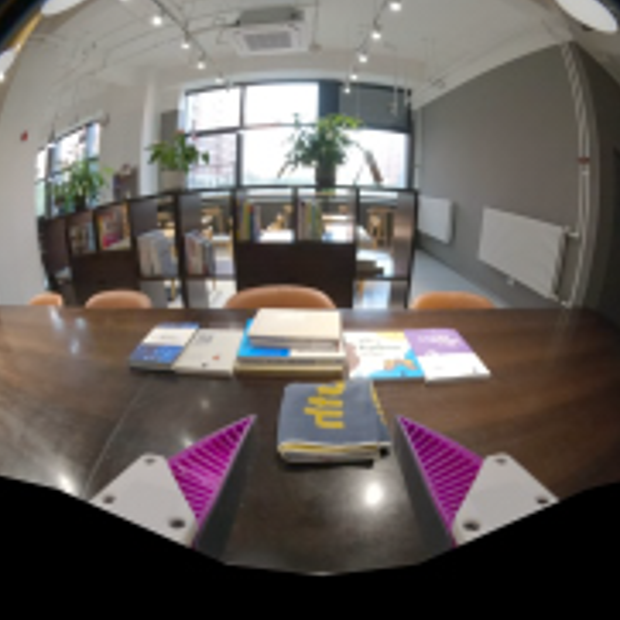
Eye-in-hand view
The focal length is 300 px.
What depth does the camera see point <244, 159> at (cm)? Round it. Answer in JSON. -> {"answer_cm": 565}
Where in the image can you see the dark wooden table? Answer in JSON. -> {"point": [77, 385]}
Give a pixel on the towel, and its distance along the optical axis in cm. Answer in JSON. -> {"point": [327, 423], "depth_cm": 52}
